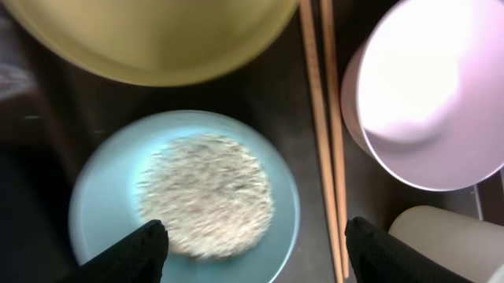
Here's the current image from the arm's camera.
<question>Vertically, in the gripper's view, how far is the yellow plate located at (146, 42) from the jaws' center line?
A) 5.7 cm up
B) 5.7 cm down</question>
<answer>A)</answer>
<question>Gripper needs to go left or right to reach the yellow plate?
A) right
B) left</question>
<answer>B)</answer>
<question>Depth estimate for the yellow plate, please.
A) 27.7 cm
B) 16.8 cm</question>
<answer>B)</answer>
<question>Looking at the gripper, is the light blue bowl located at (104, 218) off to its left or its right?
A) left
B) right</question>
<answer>A)</answer>
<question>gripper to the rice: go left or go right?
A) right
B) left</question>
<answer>B)</answer>
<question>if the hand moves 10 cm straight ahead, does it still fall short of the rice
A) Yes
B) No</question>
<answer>B)</answer>
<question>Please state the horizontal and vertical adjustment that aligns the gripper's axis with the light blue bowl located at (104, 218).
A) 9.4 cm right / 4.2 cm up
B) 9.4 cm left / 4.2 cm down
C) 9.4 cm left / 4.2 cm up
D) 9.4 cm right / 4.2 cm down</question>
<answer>B)</answer>
